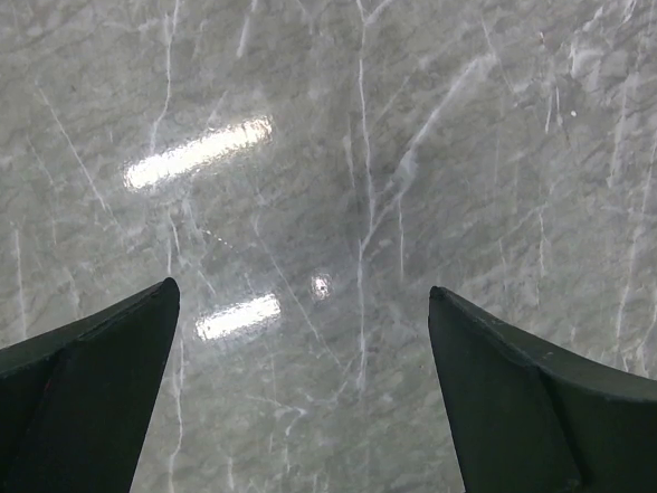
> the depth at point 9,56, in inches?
10.3
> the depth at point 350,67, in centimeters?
28.3
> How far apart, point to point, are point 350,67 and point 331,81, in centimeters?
1.5
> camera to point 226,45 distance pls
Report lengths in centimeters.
27.3
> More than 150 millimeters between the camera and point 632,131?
yes
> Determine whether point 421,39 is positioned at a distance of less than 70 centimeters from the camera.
yes
